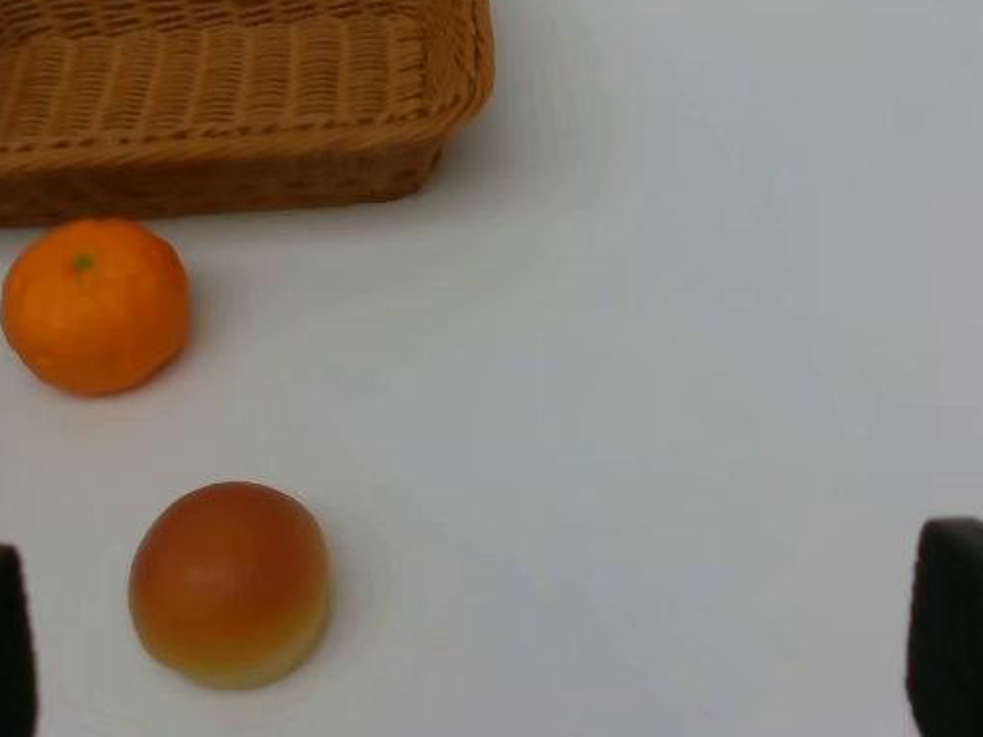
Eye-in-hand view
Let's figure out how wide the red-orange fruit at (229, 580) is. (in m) About 0.062 m.
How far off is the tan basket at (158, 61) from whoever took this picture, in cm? It's about 58.5 cm away.
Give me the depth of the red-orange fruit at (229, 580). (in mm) Approximately 356 mm.
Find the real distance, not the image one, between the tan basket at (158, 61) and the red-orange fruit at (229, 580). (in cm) Roughly 31.4 cm.
